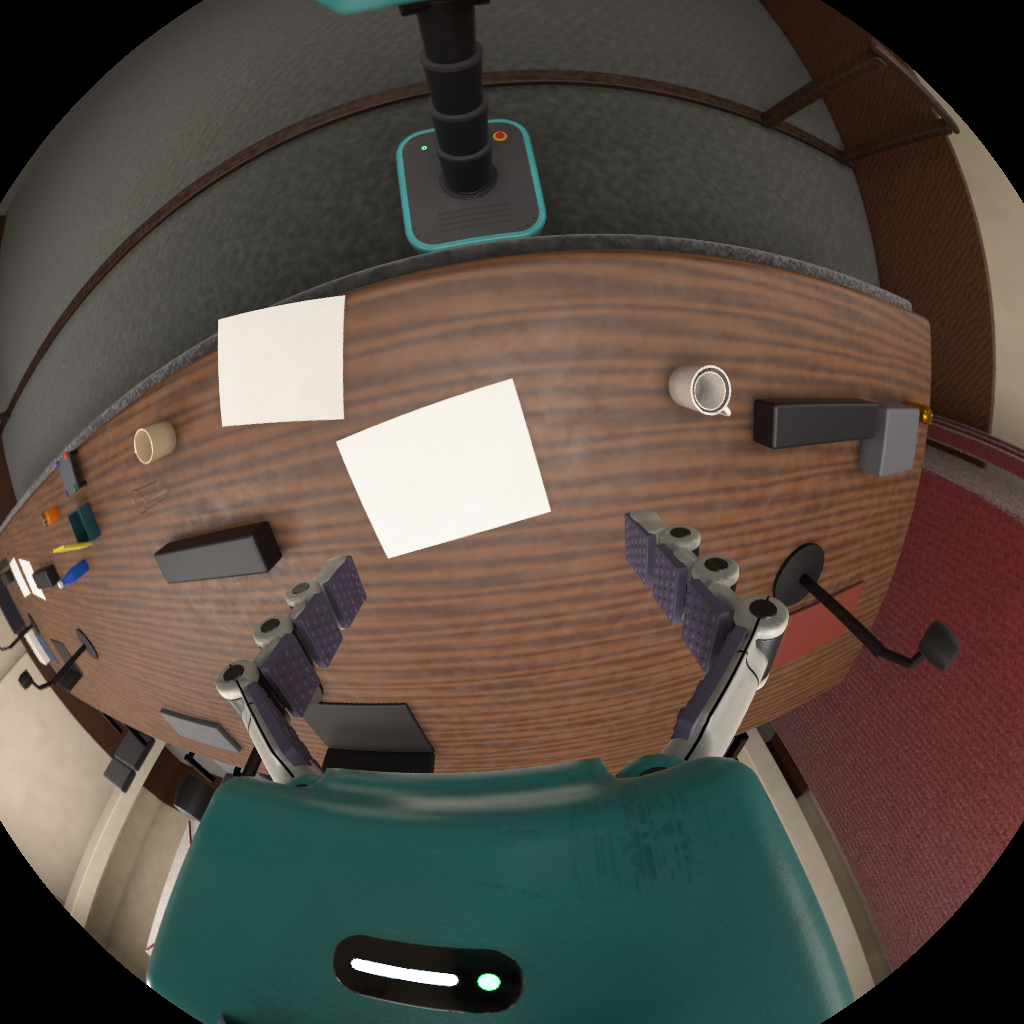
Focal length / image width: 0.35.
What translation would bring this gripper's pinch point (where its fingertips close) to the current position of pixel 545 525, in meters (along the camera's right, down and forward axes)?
(0.078, 0.008, 0.586)

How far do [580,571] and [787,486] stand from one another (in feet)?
1.920

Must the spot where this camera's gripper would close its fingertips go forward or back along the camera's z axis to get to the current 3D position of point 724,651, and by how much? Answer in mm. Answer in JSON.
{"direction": "back", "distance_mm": 83}

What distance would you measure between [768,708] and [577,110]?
2.781 m

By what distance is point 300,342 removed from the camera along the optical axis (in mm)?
556

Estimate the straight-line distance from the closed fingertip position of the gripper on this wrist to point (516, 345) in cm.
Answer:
54.7

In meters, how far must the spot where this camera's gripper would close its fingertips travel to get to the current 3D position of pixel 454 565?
0.630

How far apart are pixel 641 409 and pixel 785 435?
0.332 meters

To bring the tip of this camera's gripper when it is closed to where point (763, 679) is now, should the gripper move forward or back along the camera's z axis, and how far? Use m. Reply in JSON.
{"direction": "back", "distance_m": 0.075}

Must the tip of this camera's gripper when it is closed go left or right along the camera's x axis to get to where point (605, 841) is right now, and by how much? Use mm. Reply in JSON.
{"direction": "right", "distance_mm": 20}

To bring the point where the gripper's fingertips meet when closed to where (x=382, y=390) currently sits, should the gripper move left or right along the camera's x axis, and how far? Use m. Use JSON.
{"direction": "left", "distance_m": 0.230}

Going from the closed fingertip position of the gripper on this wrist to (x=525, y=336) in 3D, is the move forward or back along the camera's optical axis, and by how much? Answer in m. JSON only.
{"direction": "forward", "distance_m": 0.441}

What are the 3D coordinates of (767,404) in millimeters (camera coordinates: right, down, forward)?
(531, -223, 595)

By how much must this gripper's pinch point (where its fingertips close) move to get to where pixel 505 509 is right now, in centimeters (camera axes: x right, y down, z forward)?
(-0.3, -2.5, 56.4)

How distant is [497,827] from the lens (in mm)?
30

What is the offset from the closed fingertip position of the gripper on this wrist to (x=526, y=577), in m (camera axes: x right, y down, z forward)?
(0.042, 0.124, 0.633)

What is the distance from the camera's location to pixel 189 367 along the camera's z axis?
0.544m

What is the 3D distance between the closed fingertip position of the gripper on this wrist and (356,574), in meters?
0.058

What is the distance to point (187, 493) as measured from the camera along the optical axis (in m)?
0.655

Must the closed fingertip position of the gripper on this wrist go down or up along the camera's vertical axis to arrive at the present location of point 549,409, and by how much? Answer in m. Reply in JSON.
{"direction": "up", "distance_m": 0.208}
